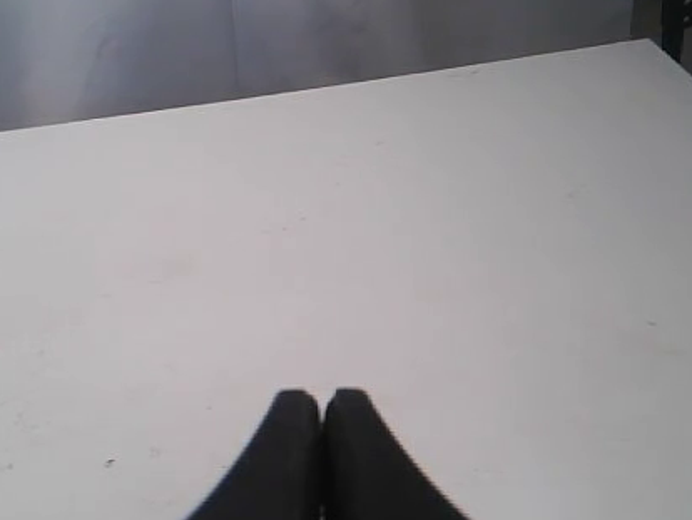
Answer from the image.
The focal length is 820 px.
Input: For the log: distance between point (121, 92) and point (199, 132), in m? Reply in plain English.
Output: The real-world distance between point (121, 92) and point (199, 132) is approximately 0.231m.
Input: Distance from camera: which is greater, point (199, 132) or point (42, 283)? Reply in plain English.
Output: Of point (199, 132) and point (42, 283), the camera is farther from point (199, 132).
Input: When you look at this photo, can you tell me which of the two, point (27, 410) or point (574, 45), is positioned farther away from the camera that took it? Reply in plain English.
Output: Of point (27, 410) and point (574, 45), the one farther from the camera is point (574, 45).
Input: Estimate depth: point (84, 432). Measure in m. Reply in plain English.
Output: The camera sees point (84, 432) at a depth of 0.379m.
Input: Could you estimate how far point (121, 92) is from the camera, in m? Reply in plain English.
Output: Relative to the camera, point (121, 92) sits at a depth of 0.825m.
